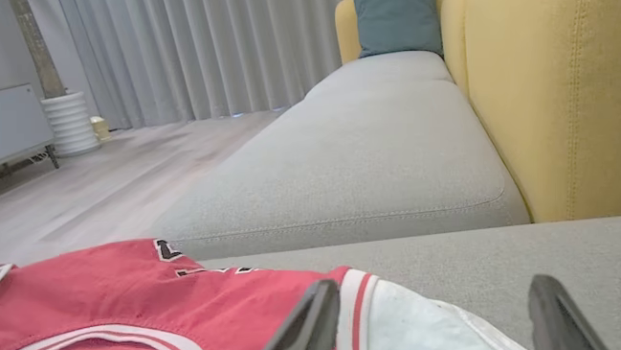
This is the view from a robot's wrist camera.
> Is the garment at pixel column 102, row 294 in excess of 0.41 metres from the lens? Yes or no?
no
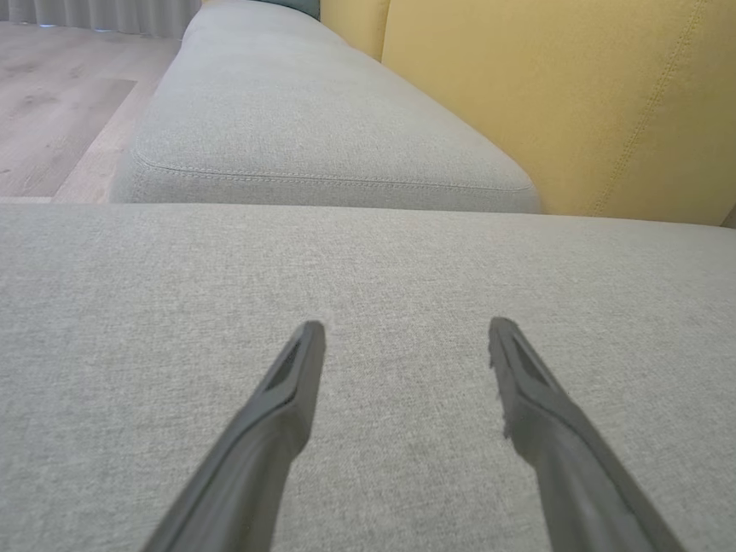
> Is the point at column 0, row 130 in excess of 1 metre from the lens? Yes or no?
yes
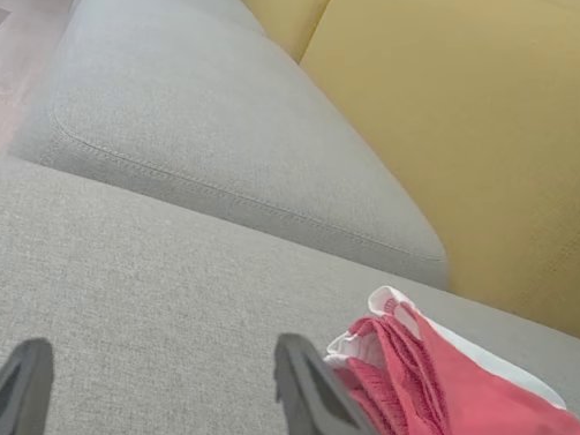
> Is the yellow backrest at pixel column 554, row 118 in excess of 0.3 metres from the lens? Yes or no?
yes
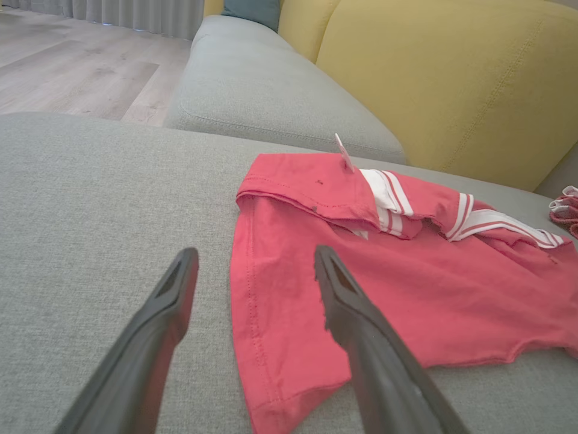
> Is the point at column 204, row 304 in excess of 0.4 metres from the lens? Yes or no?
no
